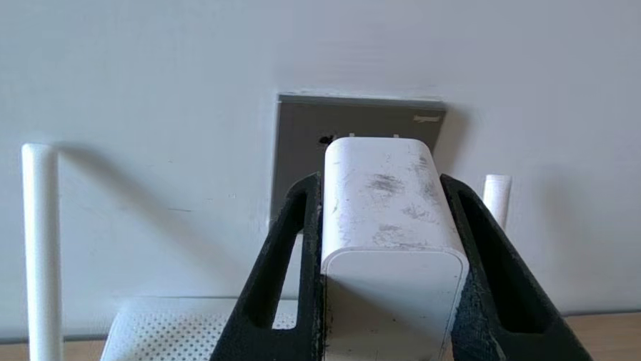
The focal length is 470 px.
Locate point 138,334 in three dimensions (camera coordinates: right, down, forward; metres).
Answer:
(-0.119, 0.101, 0.299)

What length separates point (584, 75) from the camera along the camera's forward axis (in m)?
0.243

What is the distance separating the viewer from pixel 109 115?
0.757 ft

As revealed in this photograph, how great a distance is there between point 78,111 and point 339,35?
131mm

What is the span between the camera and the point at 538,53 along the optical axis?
0.232m

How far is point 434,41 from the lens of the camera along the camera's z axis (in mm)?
223

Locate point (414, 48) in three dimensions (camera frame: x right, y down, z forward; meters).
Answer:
(0.045, -0.063, 0.224)

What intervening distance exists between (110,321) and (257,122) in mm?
193

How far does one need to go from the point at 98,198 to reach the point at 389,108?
16.6 centimetres

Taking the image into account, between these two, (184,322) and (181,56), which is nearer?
(181,56)

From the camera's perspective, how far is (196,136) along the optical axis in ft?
0.793

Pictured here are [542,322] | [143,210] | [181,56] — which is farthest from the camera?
[143,210]

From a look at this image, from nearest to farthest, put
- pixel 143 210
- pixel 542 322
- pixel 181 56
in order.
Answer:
pixel 542 322 < pixel 181 56 < pixel 143 210

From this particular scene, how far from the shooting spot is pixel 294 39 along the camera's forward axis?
216 millimetres

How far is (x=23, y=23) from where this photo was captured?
20.7 centimetres

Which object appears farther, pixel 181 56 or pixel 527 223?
pixel 527 223

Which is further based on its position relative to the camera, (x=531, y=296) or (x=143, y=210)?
(x=143, y=210)

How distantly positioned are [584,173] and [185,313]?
27.9cm

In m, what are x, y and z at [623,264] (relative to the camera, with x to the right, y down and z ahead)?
(0.241, 0.066, 0.351)

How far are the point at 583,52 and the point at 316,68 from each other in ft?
0.453

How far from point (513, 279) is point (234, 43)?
6.56 inches

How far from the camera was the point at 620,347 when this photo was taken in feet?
1.224

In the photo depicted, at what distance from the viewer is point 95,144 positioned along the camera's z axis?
24.0cm
